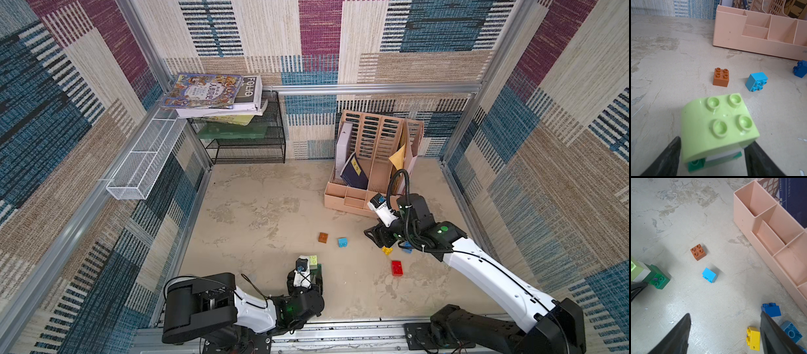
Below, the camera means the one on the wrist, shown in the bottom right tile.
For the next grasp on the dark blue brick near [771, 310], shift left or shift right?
right

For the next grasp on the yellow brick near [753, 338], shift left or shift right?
right

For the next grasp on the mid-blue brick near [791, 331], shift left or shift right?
right

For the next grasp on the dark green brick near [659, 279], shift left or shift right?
left

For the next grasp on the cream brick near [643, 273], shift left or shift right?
left

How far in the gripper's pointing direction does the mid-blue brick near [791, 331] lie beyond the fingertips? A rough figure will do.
approx. 7 centimetres

